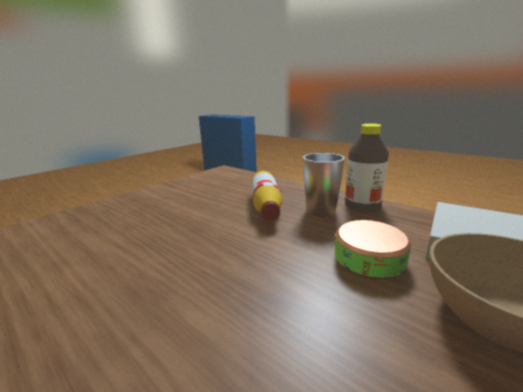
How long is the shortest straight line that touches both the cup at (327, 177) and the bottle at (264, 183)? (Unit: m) 0.041 meters
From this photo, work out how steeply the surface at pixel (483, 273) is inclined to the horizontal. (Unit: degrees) 51°
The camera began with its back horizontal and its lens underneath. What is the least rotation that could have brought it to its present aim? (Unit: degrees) 69°
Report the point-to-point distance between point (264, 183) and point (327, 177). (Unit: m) 0.113 meters
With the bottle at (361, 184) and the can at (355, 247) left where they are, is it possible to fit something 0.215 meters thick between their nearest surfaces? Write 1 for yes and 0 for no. 0
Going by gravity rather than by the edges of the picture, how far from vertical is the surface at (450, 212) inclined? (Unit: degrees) 90°
